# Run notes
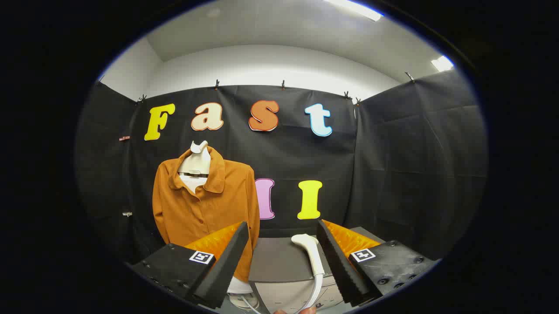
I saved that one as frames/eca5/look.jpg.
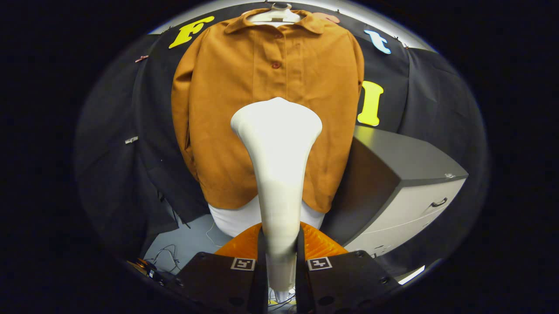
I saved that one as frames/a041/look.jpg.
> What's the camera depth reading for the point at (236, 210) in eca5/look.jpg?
44 centimeters
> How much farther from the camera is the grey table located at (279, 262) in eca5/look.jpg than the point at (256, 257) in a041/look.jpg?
30 centimeters
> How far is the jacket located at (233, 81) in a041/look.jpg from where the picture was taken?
23 centimeters
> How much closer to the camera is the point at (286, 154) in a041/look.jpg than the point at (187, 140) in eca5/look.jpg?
68 centimeters
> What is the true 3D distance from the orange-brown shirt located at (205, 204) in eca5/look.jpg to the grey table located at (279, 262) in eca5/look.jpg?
34 centimeters
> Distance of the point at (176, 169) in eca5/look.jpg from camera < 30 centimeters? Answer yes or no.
no
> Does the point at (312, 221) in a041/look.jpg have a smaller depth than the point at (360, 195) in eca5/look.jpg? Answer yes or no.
yes
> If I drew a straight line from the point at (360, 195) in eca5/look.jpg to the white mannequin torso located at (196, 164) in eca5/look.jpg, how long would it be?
105 centimeters
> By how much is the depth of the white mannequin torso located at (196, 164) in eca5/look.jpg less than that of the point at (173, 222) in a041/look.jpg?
59 centimeters
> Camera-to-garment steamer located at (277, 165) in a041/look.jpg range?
11 centimeters
